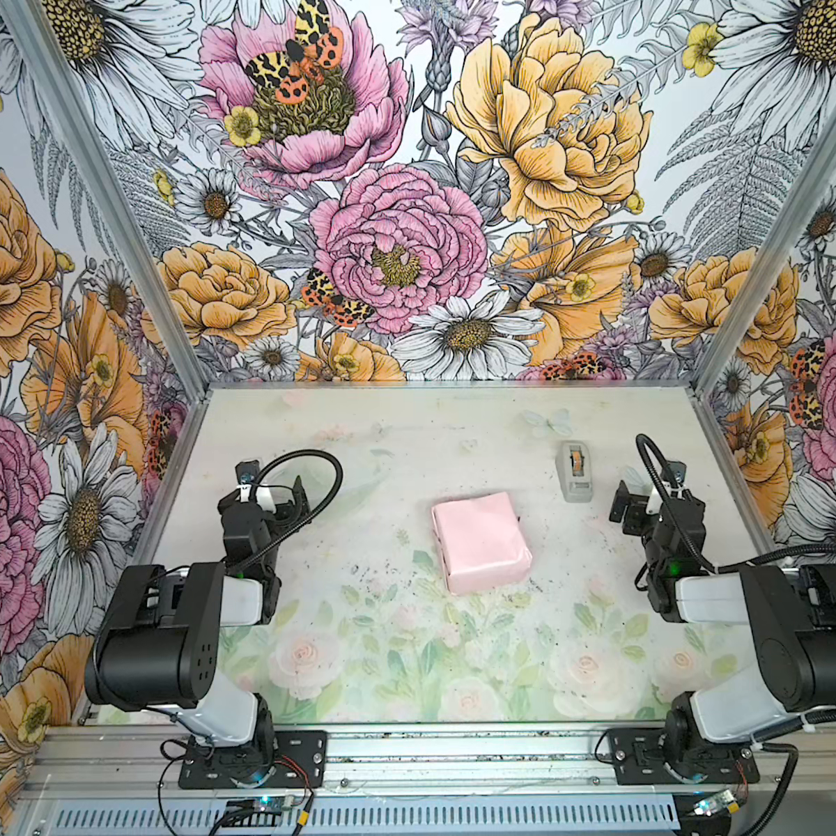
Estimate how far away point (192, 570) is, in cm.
51.8
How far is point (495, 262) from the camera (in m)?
1.049
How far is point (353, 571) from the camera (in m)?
0.948
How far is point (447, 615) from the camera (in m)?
0.892
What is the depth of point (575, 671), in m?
0.835
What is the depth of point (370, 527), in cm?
102.0
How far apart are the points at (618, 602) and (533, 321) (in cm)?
59.8
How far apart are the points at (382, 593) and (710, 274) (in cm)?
90.5
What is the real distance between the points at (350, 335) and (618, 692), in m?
0.863
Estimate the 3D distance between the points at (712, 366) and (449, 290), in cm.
64.5
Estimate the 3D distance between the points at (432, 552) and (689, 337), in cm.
76.3
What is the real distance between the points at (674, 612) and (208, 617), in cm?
57.3
